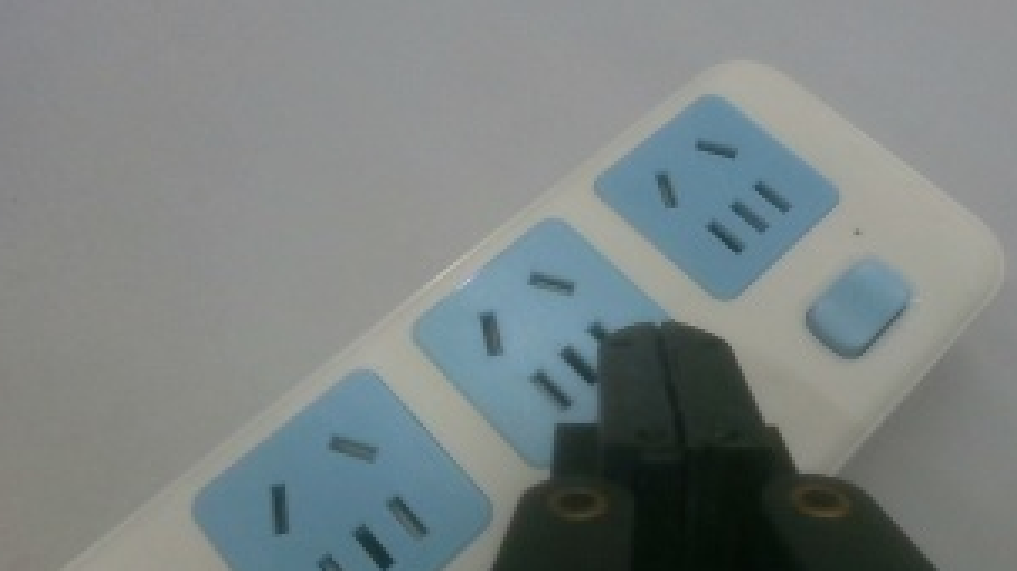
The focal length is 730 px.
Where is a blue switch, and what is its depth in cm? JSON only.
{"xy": [857, 303], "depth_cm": 12.5}
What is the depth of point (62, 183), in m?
0.169
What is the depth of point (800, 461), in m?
0.115
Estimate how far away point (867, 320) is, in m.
0.124
